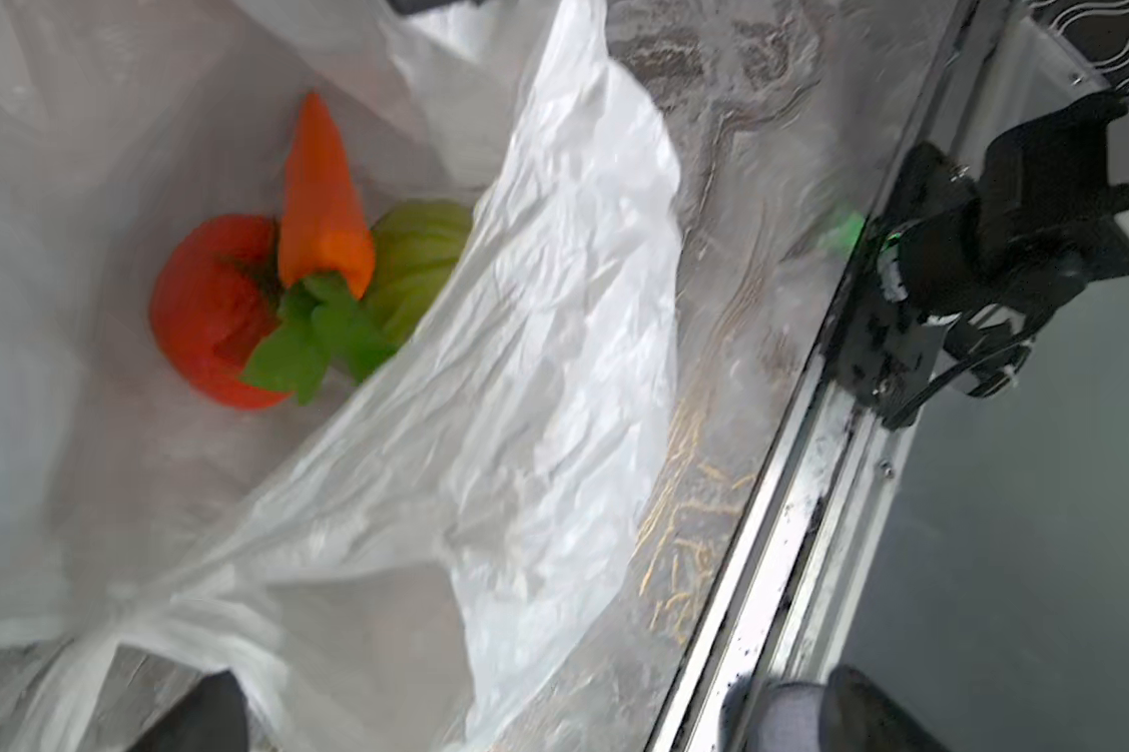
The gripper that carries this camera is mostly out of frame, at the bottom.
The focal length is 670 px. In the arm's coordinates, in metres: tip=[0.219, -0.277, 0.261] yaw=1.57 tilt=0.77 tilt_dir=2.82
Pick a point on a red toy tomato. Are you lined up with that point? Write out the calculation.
Red toy tomato: pixel (210, 309)
Spot straight below the gripper: (381, 574)
Offset right in the image ~ -0.078 m
Offset up in the image ~ 0.103 m
Image right, in the arm's axes = (cos(yaw), sin(yaw)) = (cos(1.57), sin(1.57)) = (0.001, 1.000)
Image up, in the arm's axes = (-sin(yaw), cos(yaw)) = (-1.000, 0.001)
Move = offset right * image right + offset up * image up = -0.078 * (0.001, 1.000) + 0.103 * (-1.000, 0.001) = (-0.103, -0.078) m
Target = tip + move = (0.219, -0.277) + (-0.103, -0.078) = (0.116, -0.355) m
Length of the move = sqrt((-0.103)**2 + (-0.078)**2) = 0.129 m
Lined up (within 0.02 m)? 0.129 >= 0.02, so no
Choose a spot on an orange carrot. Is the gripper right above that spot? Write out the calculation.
Orange carrot: pixel (325, 226)
Spot straight below the gripper: (381, 574)
Offset right in the image ~ -0.035 m
Offset up in the image ~ 0.129 m
Image right, in the arm's axes = (cos(yaw), sin(yaw)) = (cos(1.57), sin(1.57)) = (0.001, 1.000)
Image up, in the arm's axes = (-sin(yaw), cos(yaw)) = (-1.000, 0.001)
Move = offset right * image right + offset up * image up = -0.035 * (0.001, 1.000) + 0.129 * (-1.000, 0.001) = (-0.129, -0.035) m
Target = tip + move = (0.219, -0.277) + (-0.129, -0.035) = (0.090, -0.312) m
Length of the move = sqrt((-0.129)**2 + (-0.035)**2) = 0.134 m
Lined up (within 0.02 m)? 0.134 >= 0.02, so no
